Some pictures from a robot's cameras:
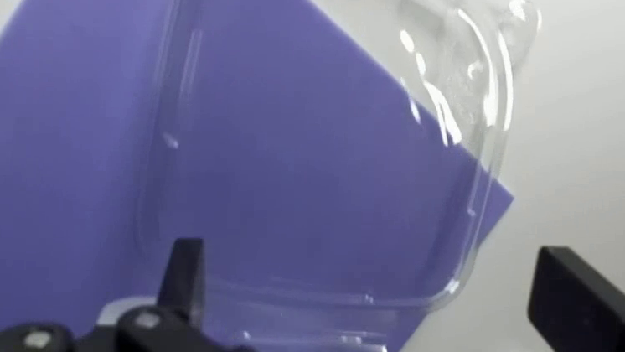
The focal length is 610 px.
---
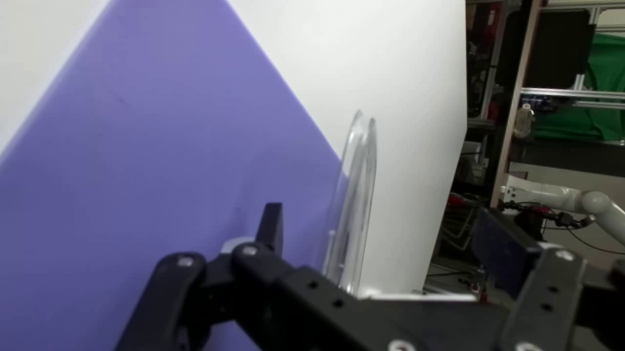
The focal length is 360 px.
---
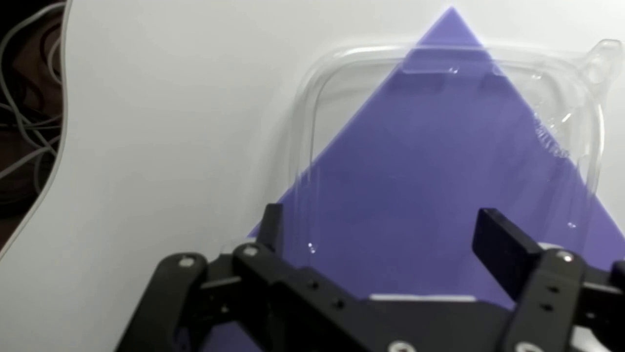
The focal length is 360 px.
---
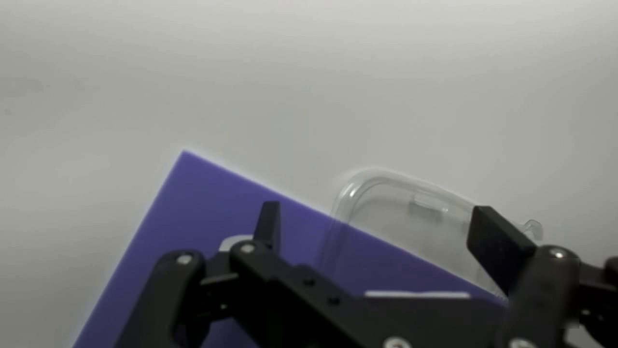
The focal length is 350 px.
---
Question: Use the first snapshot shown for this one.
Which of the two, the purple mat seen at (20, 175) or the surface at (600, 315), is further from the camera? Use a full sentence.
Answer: Between the surface at (600, 315) and the purple mat seen at (20, 175), the one that lies farther from the camera is the purple mat seen at (20, 175).

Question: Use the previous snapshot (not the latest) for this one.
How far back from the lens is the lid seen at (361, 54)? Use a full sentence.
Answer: The lid seen at (361, 54) sits 6 inches from the camera.

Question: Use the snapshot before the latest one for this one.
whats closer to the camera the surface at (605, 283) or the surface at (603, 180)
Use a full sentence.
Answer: For the surface at (605, 283) versus the surface at (603, 180), closer to the camera is the surface at (605, 283).

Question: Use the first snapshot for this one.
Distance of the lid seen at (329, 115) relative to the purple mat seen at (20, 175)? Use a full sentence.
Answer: The distance separating the purple mat seen at (20, 175) and the lid seen at (329, 115) is roughly 5 inches.

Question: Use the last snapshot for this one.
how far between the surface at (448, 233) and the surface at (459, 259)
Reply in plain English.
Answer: Straight-line distance, the surface at (448, 233) to the surface at (459, 259): 1 inch.

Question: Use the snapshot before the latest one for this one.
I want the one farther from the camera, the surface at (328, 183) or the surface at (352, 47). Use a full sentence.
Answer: Of the two, the surface at (328, 183) and the surface at (352, 47), the farther is the surface at (328, 183).

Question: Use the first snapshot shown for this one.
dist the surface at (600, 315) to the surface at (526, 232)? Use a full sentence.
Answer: The vector from the surface at (600, 315) to the surface at (526, 232) has a length of 10 inches.

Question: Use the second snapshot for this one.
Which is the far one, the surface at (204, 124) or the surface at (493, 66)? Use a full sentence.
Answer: As for the surface at (204, 124) and the surface at (493, 66), the farther away is the surface at (493, 66).

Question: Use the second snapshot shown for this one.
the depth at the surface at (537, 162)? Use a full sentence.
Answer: The camera depth at the surface at (537, 162) is 161 inches.

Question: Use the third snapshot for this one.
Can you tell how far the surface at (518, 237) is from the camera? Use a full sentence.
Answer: The distance between the lens and the surface at (518, 237) is 5 inches.

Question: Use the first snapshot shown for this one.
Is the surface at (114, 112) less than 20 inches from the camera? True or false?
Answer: true

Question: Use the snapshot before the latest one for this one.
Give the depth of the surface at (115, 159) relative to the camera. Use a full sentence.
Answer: The z-distance from the camera to the surface at (115, 159) is 6 inches.

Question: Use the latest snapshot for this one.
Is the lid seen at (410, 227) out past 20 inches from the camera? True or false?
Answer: false

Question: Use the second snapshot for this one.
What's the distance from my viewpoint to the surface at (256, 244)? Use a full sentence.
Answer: The camera depth at the surface at (256, 244) is 5 inches.

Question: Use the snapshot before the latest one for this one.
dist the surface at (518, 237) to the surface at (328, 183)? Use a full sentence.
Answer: From the surface at (518, 237) to the surface at (328, 183) it is 3 inches.

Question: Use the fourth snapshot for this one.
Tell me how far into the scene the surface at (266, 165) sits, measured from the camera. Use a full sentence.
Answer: Looking through the camera, the surface at (266, 165) is about 6 inches away.

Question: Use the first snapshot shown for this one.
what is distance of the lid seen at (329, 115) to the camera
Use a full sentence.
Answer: The distance from the camera to the lid seen at (329, 115) is 10 inches.

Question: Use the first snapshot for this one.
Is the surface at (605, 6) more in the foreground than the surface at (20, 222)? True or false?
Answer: false

